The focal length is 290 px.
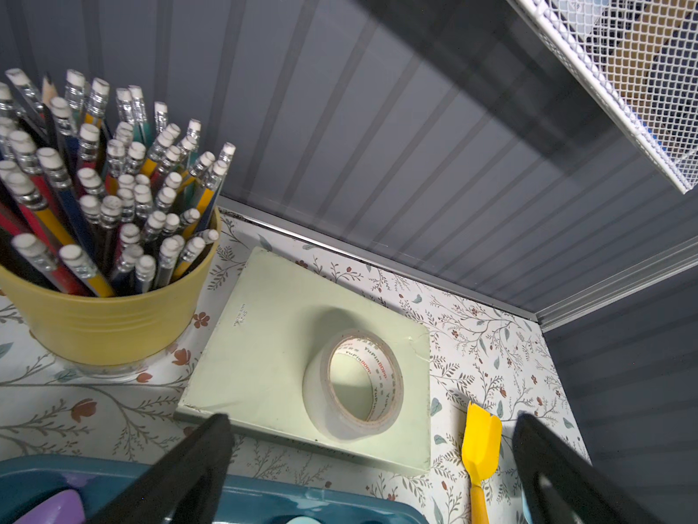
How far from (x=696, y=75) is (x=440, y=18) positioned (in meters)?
0.208

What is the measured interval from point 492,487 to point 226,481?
37.5 cm

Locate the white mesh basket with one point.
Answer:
[677, 91]

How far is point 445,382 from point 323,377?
0.867 feet

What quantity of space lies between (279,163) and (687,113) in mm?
414

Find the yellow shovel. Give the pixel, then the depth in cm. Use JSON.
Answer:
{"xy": [479, 443], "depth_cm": 40.8}

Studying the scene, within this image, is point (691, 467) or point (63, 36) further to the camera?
point (691, 467)

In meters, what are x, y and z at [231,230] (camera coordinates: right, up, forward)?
(-0.155, 0.040, 0.405)

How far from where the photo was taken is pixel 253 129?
1.222 ft

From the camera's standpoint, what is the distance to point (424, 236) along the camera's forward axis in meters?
0.519

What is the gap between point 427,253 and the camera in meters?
0.557

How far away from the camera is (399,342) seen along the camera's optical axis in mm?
396

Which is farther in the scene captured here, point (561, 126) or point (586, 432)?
point (586, 432)

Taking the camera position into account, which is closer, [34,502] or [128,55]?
[34,502]

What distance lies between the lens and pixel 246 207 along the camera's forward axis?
45.5 centimetres

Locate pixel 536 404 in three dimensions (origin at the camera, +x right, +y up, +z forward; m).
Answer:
(0.359, -0.254, 0.535)

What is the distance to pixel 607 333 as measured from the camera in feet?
2.005

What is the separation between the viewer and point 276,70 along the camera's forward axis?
319 millimetres

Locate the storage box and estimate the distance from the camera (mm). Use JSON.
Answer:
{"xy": [293, 496], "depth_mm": 230}

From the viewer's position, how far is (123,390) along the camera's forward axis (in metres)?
0.274
